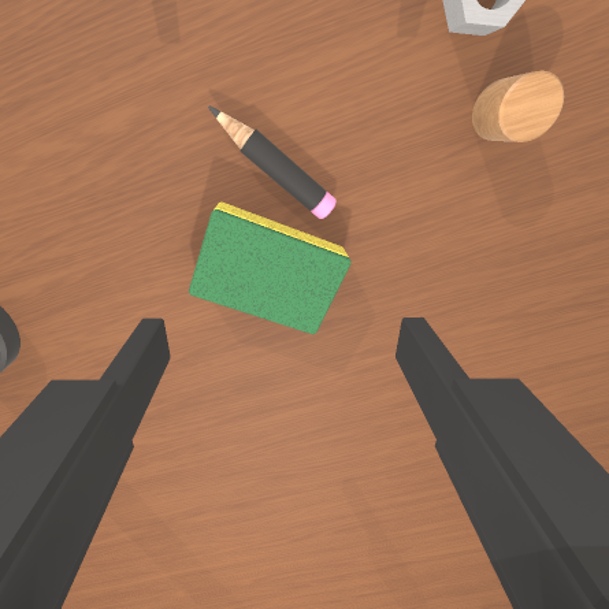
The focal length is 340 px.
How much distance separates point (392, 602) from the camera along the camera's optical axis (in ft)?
1.764

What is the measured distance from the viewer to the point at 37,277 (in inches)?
10.09

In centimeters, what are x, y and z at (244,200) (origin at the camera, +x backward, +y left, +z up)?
(-24.4, 4.6, 7.7)

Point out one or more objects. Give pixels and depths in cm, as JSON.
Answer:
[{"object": "marker", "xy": [277, 166], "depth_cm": 21.9}, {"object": "sponge", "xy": [267, 268], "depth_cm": 23.8}, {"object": "cylinder", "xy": [519, 107], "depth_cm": 20.4}]

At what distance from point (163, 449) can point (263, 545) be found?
8.12 inches

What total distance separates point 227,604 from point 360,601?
0.198m

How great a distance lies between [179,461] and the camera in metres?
0.366

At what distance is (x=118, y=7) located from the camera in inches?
7.31

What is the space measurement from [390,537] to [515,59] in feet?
1.676

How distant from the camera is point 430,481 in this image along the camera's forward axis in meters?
0.410

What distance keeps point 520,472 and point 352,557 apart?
49.4 cm

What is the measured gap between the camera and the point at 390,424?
1.192ft

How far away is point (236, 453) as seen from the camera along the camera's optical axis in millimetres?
367

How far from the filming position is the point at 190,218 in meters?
0.247

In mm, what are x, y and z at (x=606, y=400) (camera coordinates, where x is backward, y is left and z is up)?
(-369, -297, -94)
